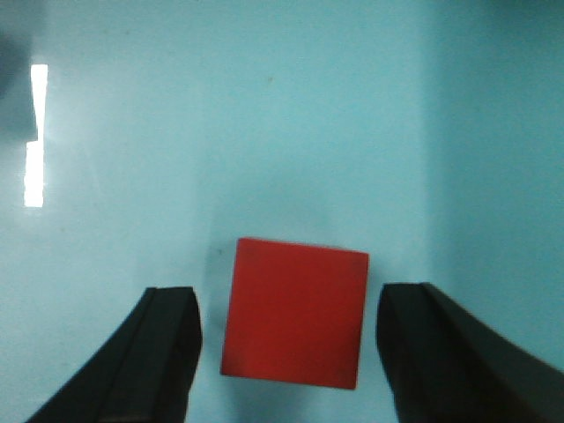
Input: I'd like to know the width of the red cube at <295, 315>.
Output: Around 38 millimetres, I'd say.
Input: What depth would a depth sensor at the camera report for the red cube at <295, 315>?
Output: It's about 123 millimetres away.
